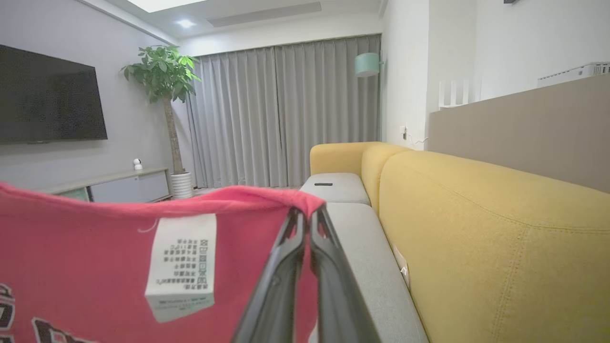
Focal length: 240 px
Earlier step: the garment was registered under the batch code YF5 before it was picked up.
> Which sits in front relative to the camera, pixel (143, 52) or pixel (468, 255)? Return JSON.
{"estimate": "pixel (468, 255)"}
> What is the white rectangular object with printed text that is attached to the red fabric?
It is a fabric care label.
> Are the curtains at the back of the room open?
No, they are closed.
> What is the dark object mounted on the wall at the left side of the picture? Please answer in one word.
Television
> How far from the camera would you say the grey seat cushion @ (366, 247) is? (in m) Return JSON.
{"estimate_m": 0.88}
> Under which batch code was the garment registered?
The garment was registered under batch code YF5.
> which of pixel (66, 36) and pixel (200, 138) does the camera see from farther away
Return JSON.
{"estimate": "pixel (200, 138)"}
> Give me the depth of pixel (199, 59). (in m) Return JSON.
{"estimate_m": 3.58}
